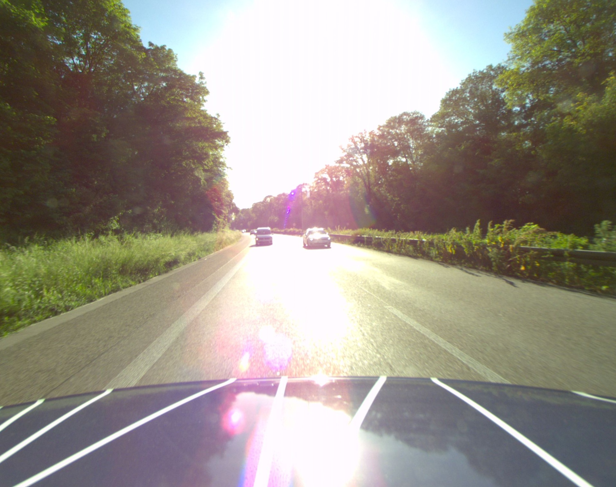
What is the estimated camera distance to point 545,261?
25.3 feet

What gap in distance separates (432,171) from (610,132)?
24.0m

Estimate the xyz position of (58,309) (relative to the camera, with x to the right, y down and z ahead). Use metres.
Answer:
(-5.34, 1.40, 5.85)

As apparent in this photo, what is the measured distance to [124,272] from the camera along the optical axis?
9.02m

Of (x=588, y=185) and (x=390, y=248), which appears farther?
(x=588, y=185)

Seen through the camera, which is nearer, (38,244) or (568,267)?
(568,267)

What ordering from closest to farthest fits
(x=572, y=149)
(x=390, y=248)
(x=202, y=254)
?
(x=390, y=248) → (x=202, y=254) → (x=572, y=149)

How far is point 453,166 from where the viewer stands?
3861 cm

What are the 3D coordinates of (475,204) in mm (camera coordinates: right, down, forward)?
(18624, -4431, 34332)

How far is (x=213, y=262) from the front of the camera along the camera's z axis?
15.5 metres

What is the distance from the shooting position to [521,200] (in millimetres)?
31927

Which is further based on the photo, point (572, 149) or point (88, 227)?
point (572, 149)

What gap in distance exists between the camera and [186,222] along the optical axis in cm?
2943

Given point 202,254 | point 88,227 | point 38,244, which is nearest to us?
point 38,244

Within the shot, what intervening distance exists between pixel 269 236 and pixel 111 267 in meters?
21.2

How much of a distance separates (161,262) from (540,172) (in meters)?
30.5

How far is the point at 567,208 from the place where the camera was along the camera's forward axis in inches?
1010

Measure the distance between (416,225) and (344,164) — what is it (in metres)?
33.0

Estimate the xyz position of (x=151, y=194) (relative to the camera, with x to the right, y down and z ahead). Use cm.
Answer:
(-1112, -344, 1955)

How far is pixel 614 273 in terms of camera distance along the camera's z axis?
6302 millimetres

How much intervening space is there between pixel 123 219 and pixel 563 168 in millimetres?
31422

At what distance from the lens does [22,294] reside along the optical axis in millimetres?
5670

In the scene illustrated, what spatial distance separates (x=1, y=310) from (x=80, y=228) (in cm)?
966
